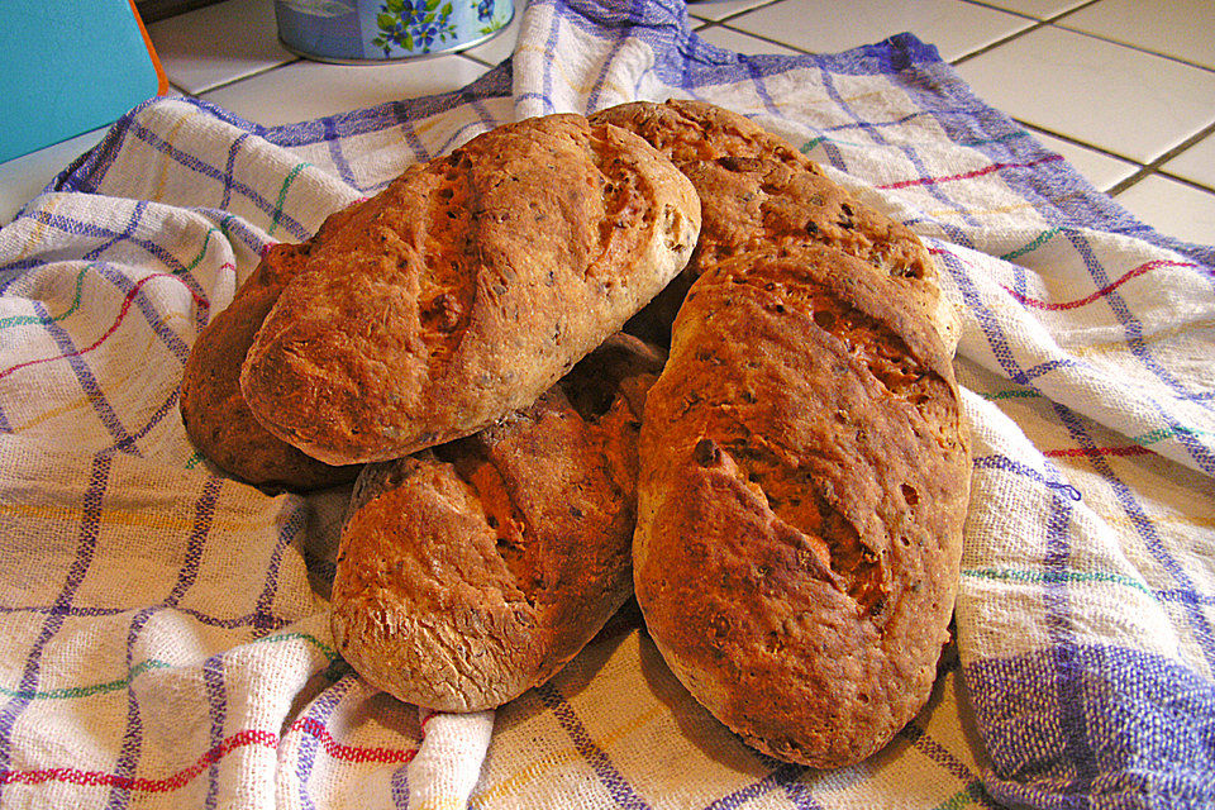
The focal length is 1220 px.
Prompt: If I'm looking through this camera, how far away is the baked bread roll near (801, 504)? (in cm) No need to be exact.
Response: The baked bread roll near (801, 504) sits about 45 cm away.

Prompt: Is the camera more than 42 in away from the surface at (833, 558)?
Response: no

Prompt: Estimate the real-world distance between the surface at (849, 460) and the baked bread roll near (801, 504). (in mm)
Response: I'd say 24 mm.

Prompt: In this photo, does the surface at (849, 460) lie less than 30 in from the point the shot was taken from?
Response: yes

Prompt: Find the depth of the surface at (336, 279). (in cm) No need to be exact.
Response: The depth is 48 cm.

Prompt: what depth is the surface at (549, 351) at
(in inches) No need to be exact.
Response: Estimated at 19 in.

